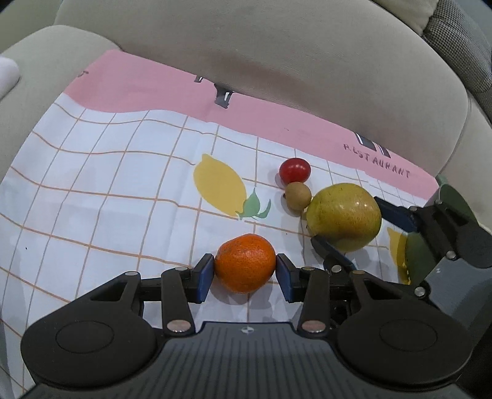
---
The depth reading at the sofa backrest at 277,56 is 31 cm.
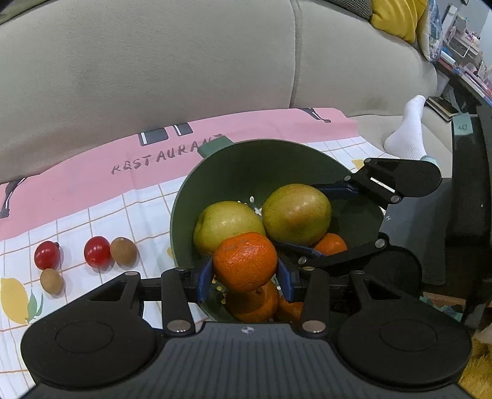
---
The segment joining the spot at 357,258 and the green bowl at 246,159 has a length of 14 cm.
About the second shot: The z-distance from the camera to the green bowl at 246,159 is 23 cm.
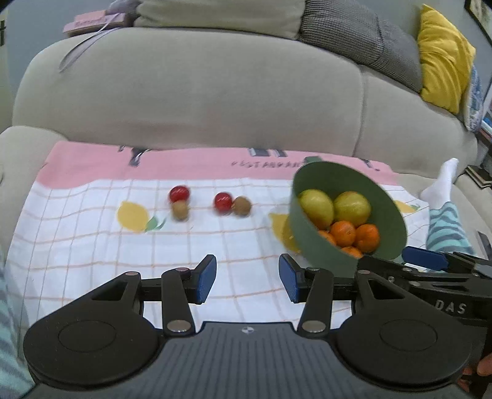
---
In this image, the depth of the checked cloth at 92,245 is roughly 26 cm.
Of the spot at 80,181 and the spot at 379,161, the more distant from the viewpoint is the spot at 379,161.
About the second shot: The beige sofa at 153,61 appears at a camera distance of 28 cm.
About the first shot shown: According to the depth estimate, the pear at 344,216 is 17 cm from the camera.
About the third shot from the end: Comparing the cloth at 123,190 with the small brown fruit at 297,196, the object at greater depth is the small brown fruit.
